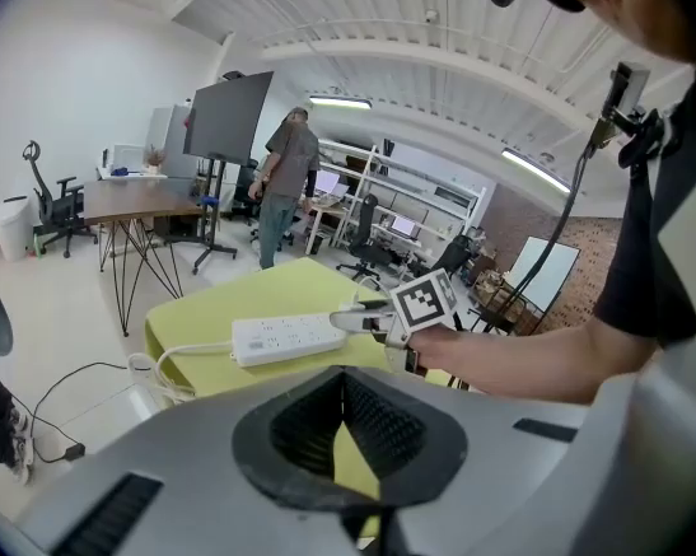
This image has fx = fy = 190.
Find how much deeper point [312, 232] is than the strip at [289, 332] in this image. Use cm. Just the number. 226
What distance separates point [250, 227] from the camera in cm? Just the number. 295
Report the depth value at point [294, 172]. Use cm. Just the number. 148
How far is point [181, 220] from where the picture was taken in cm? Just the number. 174
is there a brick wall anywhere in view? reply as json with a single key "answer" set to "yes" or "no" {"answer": "yes"}
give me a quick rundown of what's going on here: it's an office or workshop with desks, rolling chairs, shelves and a big screen on a stand. up close, a white power strip sits on a yellow-green surface, and someone's arm reaches in from the right beside a gripper with a black and white marker. another person in a dark grey shirt is standing with their back turned further off.
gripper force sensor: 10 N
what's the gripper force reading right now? 10 N
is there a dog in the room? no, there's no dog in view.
